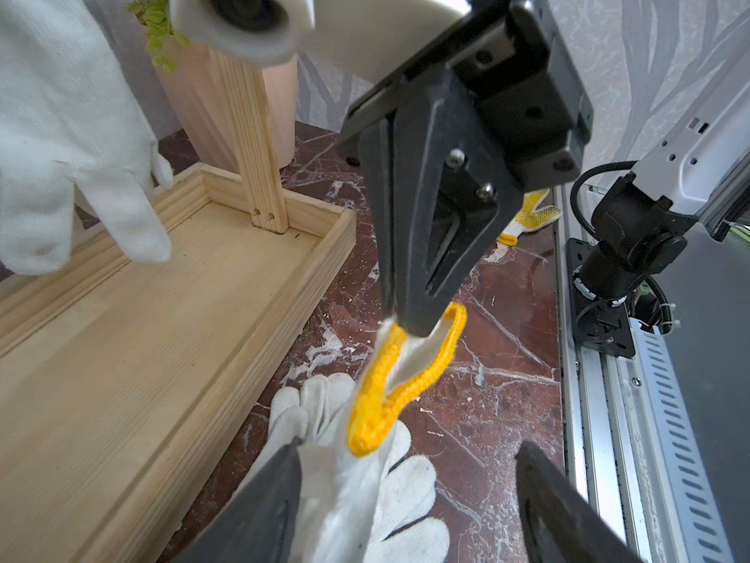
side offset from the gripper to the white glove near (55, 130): left by 21.4 cm
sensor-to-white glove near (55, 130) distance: 19.1 cm
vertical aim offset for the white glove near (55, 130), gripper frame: up by 7.8 cm
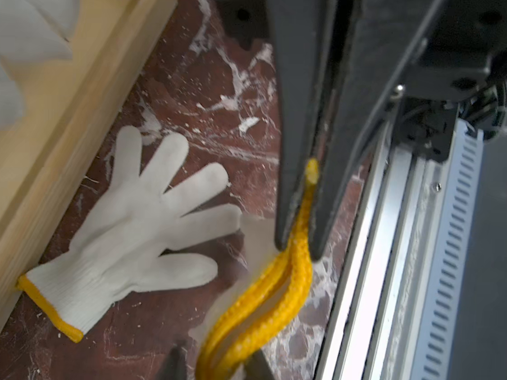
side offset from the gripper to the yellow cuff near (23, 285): left by 16.4 cm
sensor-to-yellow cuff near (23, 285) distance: 25.9 cm
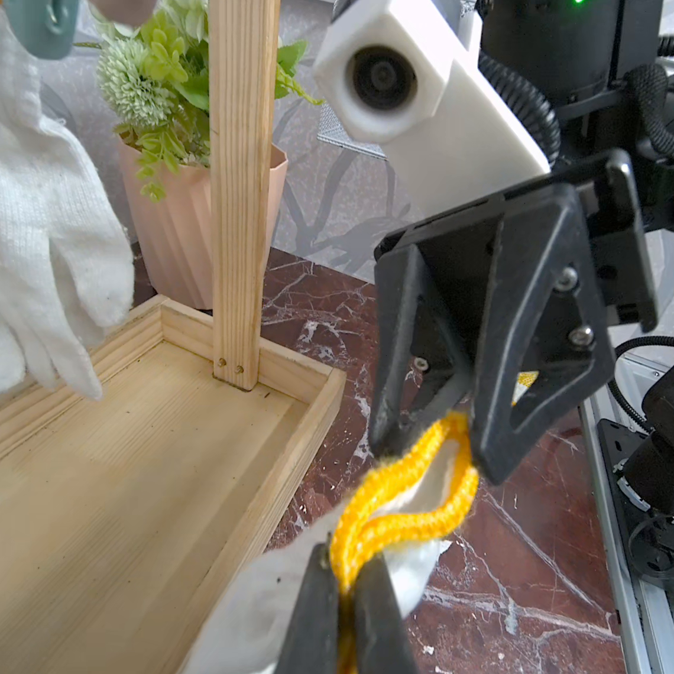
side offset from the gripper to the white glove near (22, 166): left by 14.7 cm
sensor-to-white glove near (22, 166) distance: 17.9 cm
